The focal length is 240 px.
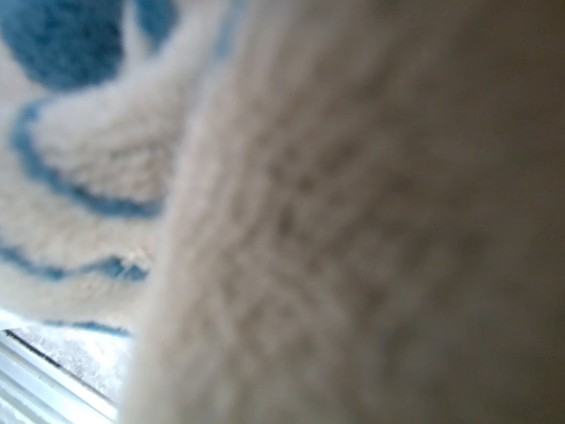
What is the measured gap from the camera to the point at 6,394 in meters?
0.189

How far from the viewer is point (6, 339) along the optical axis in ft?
0.588

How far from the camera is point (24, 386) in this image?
18.3cm

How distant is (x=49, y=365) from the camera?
17.4 cm

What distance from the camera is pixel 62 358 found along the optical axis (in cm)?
16.9

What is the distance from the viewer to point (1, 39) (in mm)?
55

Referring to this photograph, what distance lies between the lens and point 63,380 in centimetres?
17.3

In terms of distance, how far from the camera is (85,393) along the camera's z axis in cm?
17.1
